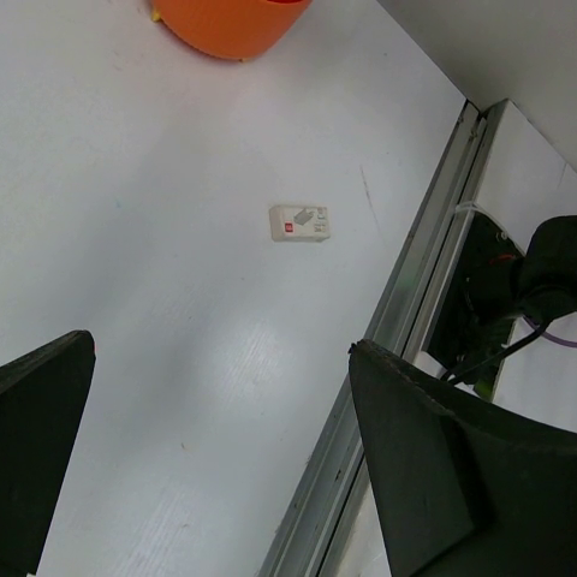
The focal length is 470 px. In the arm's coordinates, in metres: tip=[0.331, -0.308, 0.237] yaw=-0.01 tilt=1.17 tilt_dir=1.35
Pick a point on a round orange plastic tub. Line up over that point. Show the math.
Round orange plastic tub: pixel (226, 29)
Spot straight below the gripper: (98, 380)
Error right in the image ~ 0.066 m
Error up in the image ~ 0.275 m
Image right, in the arm's axes = (cos(yaw), sin(yaw)) = (cos(-0.01), sin(-0.01)) = (1.000, -0.010)
Image up, in the arm's axes = (-sin(yaw), cos(yaw)) = (0.010, 1.000)
Move = error right * image right + error up * image up = 0.066 * (1.000, -0.010) + 0.275 * (0.010, 1.000) = (0.069, 0.274) m
Goal = tip + move = (0.331, -0.308) + (0.069, 0.274) = (0.400, -0.034) m
Distance to move = sqrt(0.069**2 + 0.274**2) = 0.283 m
Lined up before moving (within 0.02 m)? 0.283 >= 0.02, so no
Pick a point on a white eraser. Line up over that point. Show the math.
White eraser: pixel (292, 222)
Spot straight below the gripper: (98, 380)
Error right in the image ~ 0.158 m
Error up in the image ~ 0.145 m
Image right, in the arm's axes = (cos(yaw), sin(yaw)) = (cos(-0.01), sin(-0.01)) = (1.000, -0.010)
Image up, in the arm's axes = (-sin(yaw), cos(yaw)) = (0.010, 1.000)
Move = error right * image right + error up * image up = 0.158 * (1.000, -0.010) + 0.145 * (0.010, 1.000) = (0.159, 0.143) m
Goal = tip + move = (0.331, -0.308) + (0.159, 0.143) = (0.490, -0.165) m
Distance to move = sqrt(0.159**2 + 0.143**2) = 0.214 m
Lined up before moving (within 0.02 m)? 0.214 >= 0.02, so no
